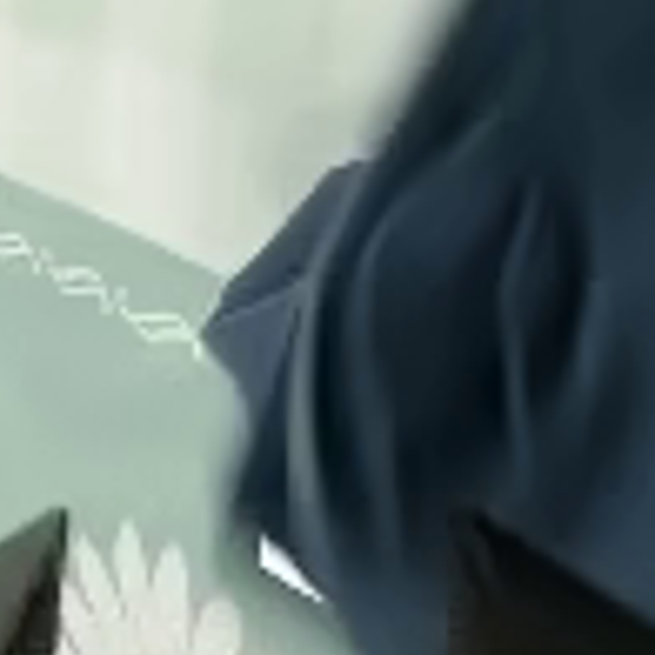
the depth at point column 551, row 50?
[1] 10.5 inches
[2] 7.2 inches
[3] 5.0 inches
[1] 10.5 inches
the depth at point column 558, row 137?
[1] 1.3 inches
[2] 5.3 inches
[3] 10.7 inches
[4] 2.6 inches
[3] 10.7 inches
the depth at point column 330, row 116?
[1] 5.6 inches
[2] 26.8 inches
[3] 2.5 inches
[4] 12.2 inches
[4] 12.2 inches
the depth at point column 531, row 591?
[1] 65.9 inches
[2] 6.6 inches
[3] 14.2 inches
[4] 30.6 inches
[2] 6.6 inches
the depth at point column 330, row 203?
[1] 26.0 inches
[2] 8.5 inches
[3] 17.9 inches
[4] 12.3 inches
[4] 12.3 inches
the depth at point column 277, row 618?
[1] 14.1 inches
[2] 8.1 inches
[1] 14.1 inches
